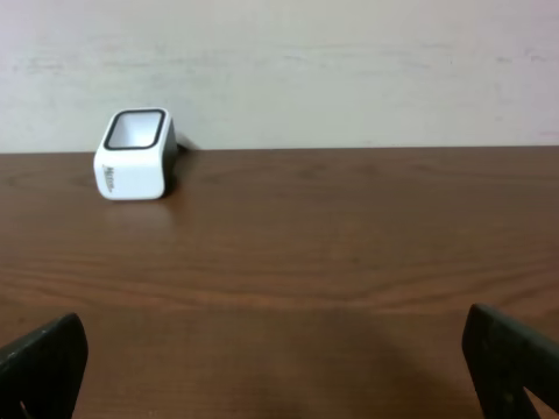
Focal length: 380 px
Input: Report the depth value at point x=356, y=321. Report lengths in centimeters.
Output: Approx. 30.4 centimeters.
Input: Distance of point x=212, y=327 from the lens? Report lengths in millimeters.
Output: Approx. 304 millimeters.
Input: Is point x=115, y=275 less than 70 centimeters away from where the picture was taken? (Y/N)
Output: Y.
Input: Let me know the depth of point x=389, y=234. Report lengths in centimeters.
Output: Approx. 40.2 centimeters.
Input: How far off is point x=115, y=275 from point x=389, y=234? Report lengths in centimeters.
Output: Approx. 28.0 centimeters.
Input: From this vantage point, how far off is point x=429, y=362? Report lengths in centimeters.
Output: Approx. 27.1 centimeters.
